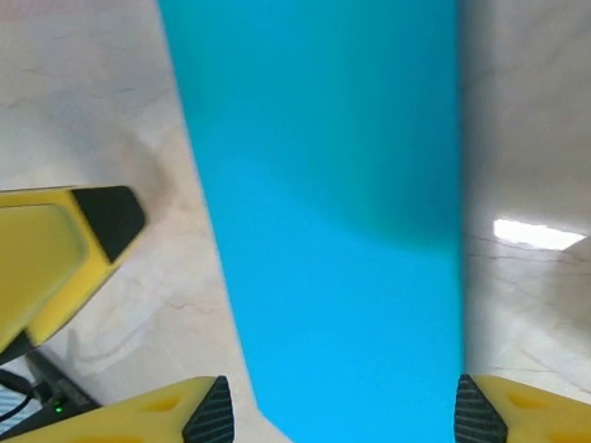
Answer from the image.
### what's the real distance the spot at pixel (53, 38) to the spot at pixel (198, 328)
About 12.8 cm.

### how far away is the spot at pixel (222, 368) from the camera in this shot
About 21.9 cm.

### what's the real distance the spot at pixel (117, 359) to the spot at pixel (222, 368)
About 13.0 cm.

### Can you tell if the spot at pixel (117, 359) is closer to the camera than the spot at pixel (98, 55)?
Nope.

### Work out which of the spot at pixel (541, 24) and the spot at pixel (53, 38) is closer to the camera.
The spot at pixel (541, 24).

